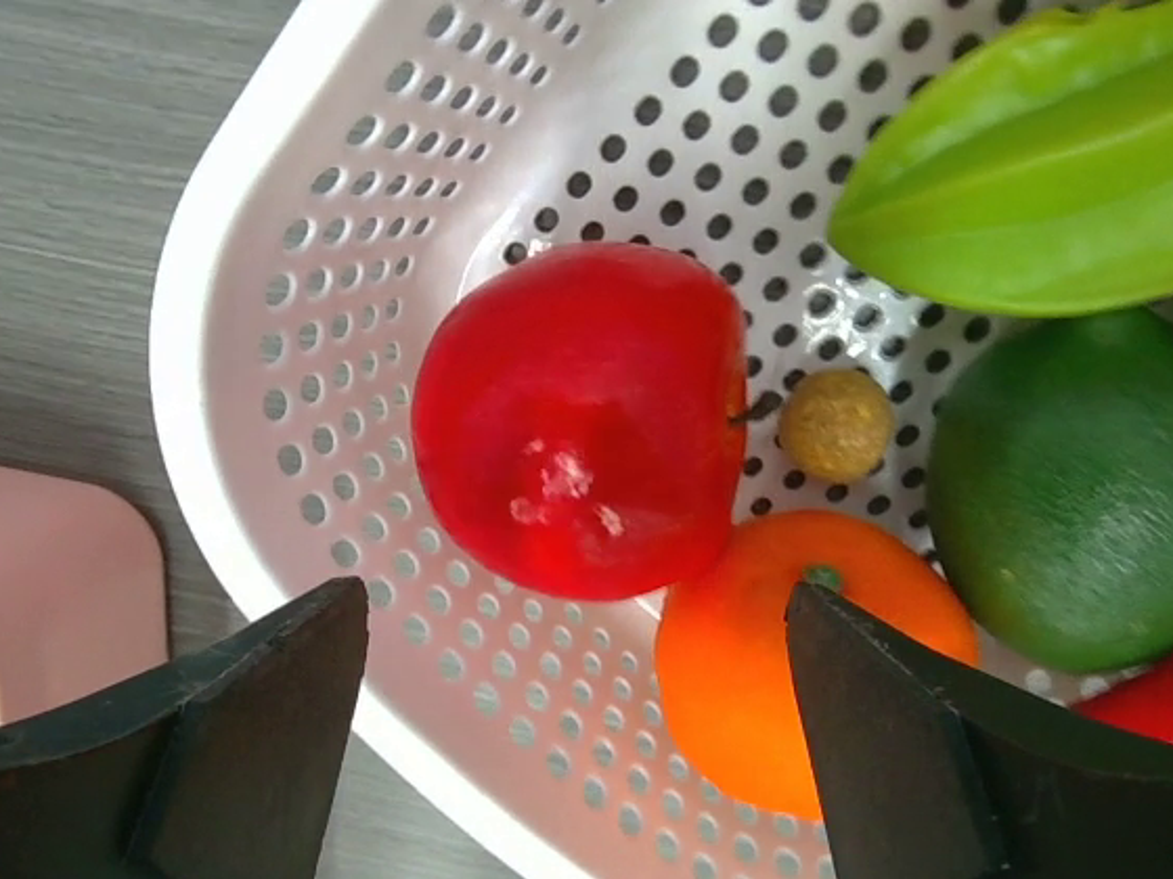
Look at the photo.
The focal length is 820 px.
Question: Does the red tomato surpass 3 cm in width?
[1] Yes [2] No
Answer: 1

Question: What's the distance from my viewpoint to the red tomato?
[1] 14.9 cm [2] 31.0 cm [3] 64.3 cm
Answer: 1

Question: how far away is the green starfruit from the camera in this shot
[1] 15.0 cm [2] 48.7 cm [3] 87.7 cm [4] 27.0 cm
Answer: 1

